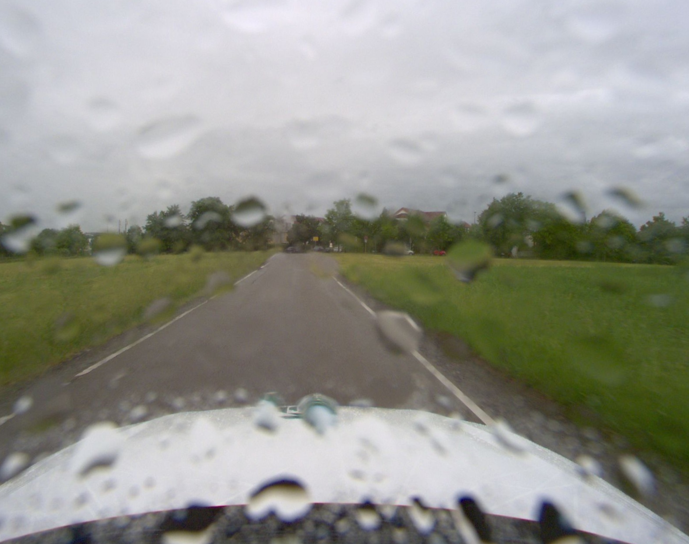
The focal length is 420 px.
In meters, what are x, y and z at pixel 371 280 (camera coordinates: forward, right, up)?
(16.11, 0.91, -0.29)

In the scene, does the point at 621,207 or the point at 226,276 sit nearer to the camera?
the point at 226,276

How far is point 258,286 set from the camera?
16.4 meters

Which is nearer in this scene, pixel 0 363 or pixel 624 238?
pixel 0 363

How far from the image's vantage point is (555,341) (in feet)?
18.9

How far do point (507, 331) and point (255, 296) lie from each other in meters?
7.92

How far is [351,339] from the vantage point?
722 cm

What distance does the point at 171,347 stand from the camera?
629 cm

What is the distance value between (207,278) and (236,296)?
10.7 feet

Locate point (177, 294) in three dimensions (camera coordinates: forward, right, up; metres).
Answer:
(12.42, -5.10, -0.69)

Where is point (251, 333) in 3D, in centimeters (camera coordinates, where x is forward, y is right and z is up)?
(741, -167, -106)

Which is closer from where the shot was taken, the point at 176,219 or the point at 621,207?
the point at 176,219

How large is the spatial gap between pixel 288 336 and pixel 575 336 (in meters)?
4.18

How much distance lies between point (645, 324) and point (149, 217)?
75478 mm

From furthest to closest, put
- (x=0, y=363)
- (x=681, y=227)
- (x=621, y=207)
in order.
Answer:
(x=621, y=207), (x=681, y=227), (x=0, y=363)

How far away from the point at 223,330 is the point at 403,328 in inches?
136

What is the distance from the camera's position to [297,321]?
8723mm

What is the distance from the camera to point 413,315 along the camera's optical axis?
370 inches

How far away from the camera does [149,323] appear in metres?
8.48

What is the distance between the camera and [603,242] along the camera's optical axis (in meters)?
69.3

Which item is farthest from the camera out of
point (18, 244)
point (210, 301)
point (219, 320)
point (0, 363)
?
point (18, 244)

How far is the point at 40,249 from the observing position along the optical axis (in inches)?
2758

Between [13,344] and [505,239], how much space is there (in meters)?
74.6
